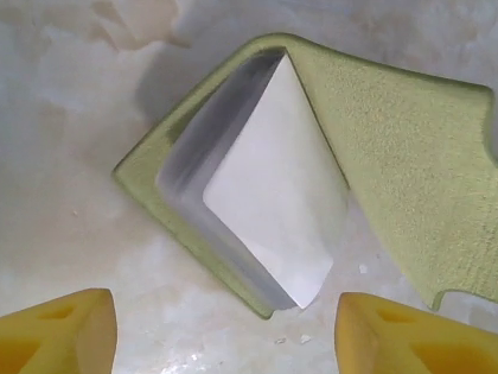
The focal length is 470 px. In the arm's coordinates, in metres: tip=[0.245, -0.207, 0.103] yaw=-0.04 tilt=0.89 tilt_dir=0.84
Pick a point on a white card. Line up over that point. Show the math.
White card: pixel (272, 200)
Spot straight below the gripper: (66, 276)
Gap right in the image ≈ 0.056 m
Gap up in the image ≈ 0.028 m
Image right, in the arm's axes = (cos(yaw), sin(yaw)) = (cos(-0.04), sin(-0.04)) = (0.999, -0.040)
Image up, in the arm's axes = (-sin(yaw), cos(yaw)) = (0.040, 0.999)
Move = gap right * image right + gap up * image up = 0.056 * (0.999, -0.040) + 0.028 * (0.040, 0.999) = (0.057, 0.026) m
Target = tip + move = (0.245, -0.207) + (0.057, 0.026) = (0.302, -0.181) m
Length of the move = sqrt(0.057^2 + 0.026^2) = 0.063 m
Lined up already (within 0.02 m)? 0.063 >= 0.02, so no
